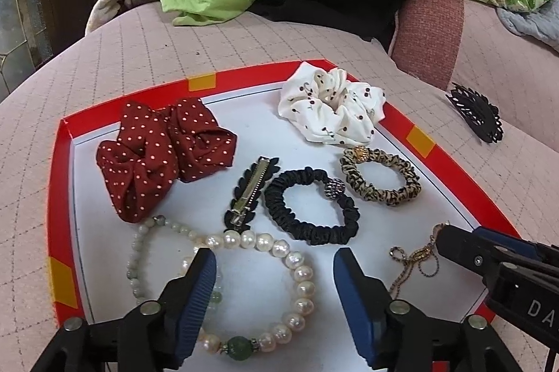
Suppose the image were accidentally flipped horizontally. Would the black hair clip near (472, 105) then show up to the right or left of the black scrunchie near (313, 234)?
(1) right
(2) left
2

If a text caption were centered exactly between the black scrunchie and the black hair clip, on which side of the caption would the black scrunchie be: right or left?
(1) right
(2) left
2

With view-space z negative in front of the camera, would the black hair clip or the black scrunchie have a z of smaller magnitude? Choose the black scrunchie or the black hair clip.
(1) the black scrunchie
(2) the black hair clip
1

Assuming the black scrunchie and the black hair clip were identical in real size, which would cover fewer pixels, the black hair clip or the black scrunchie?
(1) the black hair clip
(2) the black scrunchie
1

With a dark bar growing down from the image's top, would the black hair clip stay uncovered longer than the black scrunchie?
(1) yes
(2) no
2

